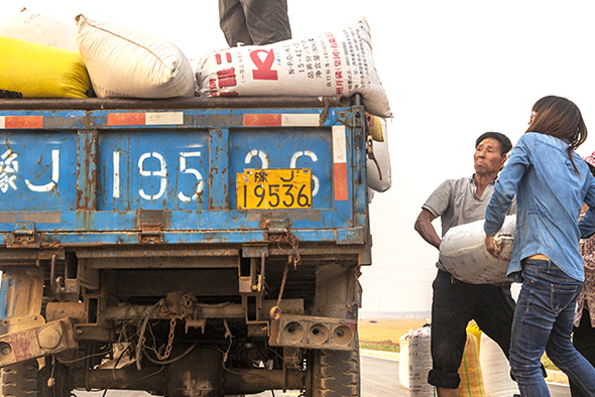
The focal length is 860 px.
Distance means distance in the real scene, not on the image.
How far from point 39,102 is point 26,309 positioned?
1149 millimetres

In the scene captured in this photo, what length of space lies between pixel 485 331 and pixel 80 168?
106 inches

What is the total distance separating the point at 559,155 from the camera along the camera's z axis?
4392mm

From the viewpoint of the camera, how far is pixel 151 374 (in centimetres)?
521

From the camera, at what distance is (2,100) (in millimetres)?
4484

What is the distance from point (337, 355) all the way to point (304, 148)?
3.83 feet

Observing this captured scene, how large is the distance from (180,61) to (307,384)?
6.75 feet

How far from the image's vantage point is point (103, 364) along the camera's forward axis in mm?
5584

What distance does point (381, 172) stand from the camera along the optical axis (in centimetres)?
598

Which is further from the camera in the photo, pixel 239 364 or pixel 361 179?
pixel 239 364

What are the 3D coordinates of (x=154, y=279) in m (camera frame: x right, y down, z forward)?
(-0.82, 0.47, 4.97)

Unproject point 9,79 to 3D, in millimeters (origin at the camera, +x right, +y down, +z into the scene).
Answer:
(-1535, -637, 4541)

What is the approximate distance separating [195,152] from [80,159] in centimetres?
59

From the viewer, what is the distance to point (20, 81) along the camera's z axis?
4.55 m

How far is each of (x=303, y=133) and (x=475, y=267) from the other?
4.09ft

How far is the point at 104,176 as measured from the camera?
4.42m

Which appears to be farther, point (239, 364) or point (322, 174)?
point (239, 364)

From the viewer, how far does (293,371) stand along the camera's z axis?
517 centimetres

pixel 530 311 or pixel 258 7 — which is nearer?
pixel 530 311

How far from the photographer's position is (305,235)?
435 centimetres

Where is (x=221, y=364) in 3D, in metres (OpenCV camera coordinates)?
(-0.47, 1.01, 5.31)
